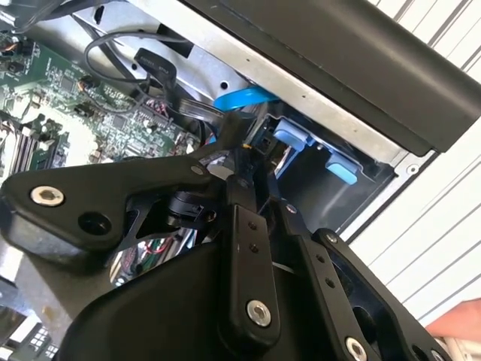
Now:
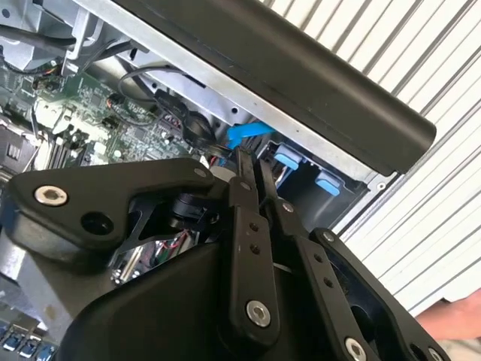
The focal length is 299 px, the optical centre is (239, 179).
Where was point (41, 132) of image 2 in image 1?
[6, 122]
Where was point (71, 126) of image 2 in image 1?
[41, 116]
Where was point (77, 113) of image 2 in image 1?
[47, 100]
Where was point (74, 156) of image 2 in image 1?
[44, 148]
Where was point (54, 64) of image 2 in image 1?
[15, 40]
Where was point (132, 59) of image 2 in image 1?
[98, 22]
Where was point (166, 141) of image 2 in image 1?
[148, 130]
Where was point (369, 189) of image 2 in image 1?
[396, 175]
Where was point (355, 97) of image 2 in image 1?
[381, 48]
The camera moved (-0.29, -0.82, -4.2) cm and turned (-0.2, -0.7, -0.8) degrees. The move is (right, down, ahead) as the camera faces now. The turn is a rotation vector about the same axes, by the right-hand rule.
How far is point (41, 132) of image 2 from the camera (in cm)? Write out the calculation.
Match in image 1: (6, 122)
Lens distortion: small
Corrected for the turn = (6, 122) rotated by (0.2, 0.7, 0.8) degrees = (12, 118)
Parallax in x = 12 − 41 = -29 px
Pixels from centre = 12 − 239 = -227 px
Depth = (focal length × move right − pixels from centre × move ahead) ÷ parallax = (299 × (-0.29) − (-227) × (-4.2)) ÷ (-29) = (-86.71 − 953.4) ÷ (-29) = -1040.11 ÷ (-29) = 35.9 cm
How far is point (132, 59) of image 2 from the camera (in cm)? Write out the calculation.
Match in image 1: (98, 22)
Lens distortion: small
Corrected for the turn = (98, 22) rotated by (0.2, 0.7, 0.8) degrees = (104, 20)
Parallax in y = 20 − 59 = -39 px
Pixels from centre = 20 − 179 = -159 px
Depth = (focal length × move down − pixels from centre × move ahead) ÷ parallax = (299 × (-0.82) − (-159) × (-4.2)) ÷ (-39) = (-245.18 − 667.8) ÷ (-39) = -912.98 ÷ (-39) = 23.4 cm
